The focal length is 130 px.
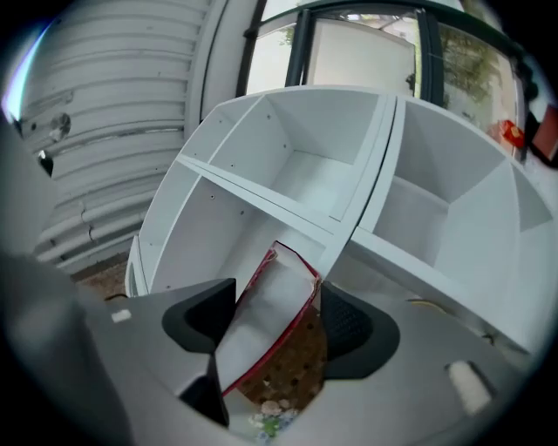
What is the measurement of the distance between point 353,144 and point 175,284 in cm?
68.6

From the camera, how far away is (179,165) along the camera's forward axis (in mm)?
463

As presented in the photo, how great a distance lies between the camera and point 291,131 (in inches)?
15.78

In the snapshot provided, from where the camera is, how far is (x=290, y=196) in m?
0.455

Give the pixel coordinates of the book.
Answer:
[266,322]

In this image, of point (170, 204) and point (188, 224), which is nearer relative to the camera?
point (188, 224)

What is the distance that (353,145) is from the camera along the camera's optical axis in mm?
311

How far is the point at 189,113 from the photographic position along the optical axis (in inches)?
37.11

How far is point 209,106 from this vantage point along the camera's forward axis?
949 millimetres

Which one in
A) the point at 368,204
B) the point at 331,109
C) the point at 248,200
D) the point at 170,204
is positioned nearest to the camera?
the point at 368,204

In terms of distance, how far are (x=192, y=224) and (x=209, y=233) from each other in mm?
69

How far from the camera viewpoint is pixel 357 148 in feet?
1.033

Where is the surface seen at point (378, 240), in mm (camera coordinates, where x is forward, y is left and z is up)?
(112, -98, -21)

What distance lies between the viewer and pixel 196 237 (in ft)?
1.123

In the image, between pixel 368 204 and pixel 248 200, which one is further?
pixel 248 200

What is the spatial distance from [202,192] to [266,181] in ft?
0.755

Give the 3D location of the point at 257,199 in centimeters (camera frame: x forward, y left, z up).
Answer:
(18.7, 3.2, 3.0)

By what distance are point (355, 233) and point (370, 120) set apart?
27.5 centimetres
